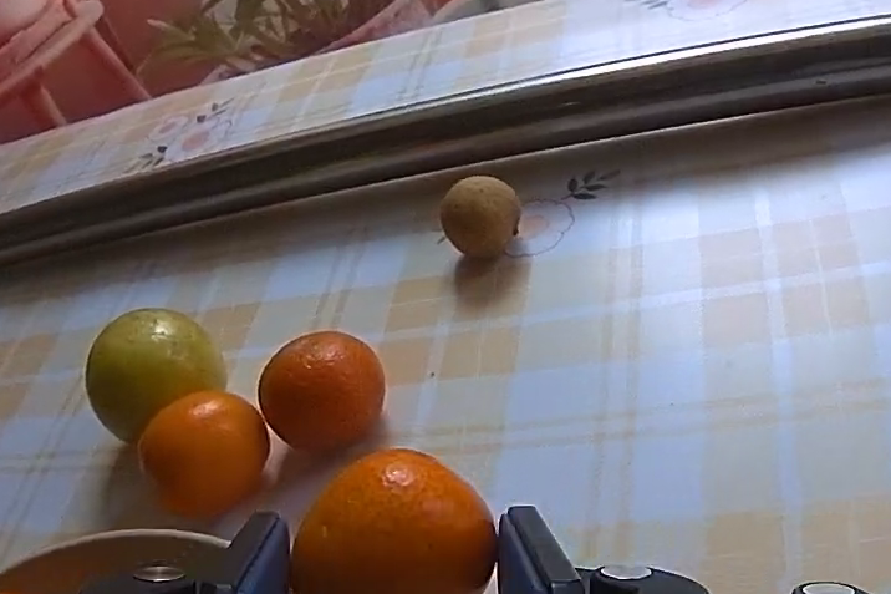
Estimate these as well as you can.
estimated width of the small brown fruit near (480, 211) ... 3 cm
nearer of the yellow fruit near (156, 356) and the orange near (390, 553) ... The orange
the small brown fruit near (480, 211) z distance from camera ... 31 cm
